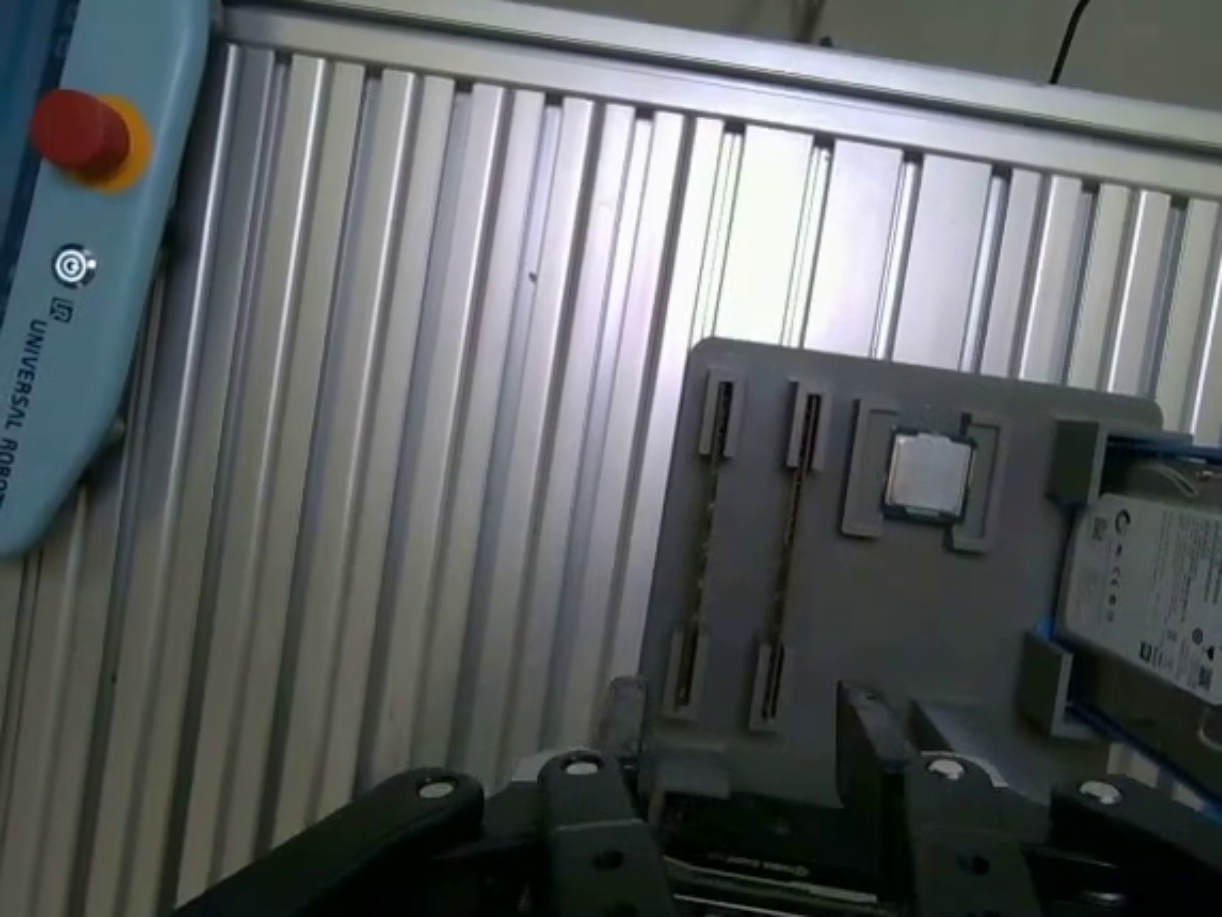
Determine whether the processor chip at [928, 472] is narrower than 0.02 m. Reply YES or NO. NO
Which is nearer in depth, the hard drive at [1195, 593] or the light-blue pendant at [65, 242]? The hard drive is in front.
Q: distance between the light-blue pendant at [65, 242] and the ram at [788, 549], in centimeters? Somewhere around 31.5 cm.
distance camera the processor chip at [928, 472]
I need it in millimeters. About 351 mm.
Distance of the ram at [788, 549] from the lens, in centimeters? Around 36.0 cm.
